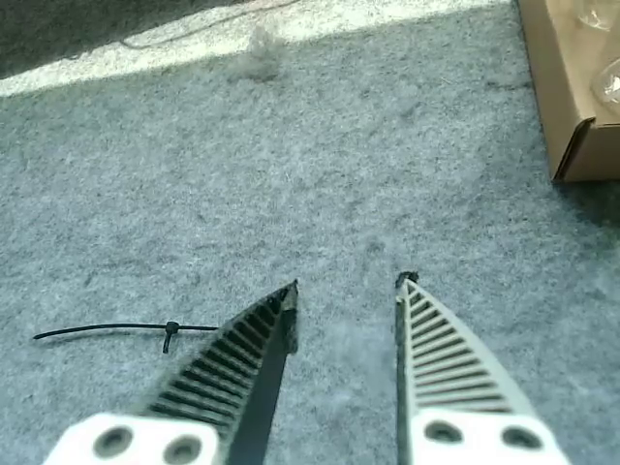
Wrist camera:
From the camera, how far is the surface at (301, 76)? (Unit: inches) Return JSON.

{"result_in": 10}

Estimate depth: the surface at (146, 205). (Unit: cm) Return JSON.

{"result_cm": 24}

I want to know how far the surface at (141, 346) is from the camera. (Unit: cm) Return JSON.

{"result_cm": 21}

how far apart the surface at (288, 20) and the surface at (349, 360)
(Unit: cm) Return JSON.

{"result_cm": 22}

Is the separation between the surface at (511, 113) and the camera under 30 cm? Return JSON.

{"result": true}

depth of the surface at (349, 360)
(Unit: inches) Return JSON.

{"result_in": 7}

